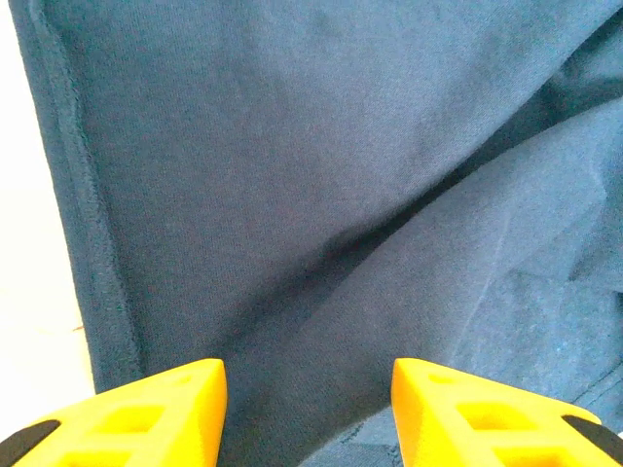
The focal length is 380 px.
In this image, the depth of point <580, 153> is roughly 130 mm.
Of the pair point <433, 51> and point <568, 335>, the one farther out is point <568, 335>.
The z-distance from the camera to point <379, 200> is 127 mm.
Along the camera's viewing axis, point <330, 69> is 124 mm out.
Point <279, 75> lies at roughly 118 mm from the camera.
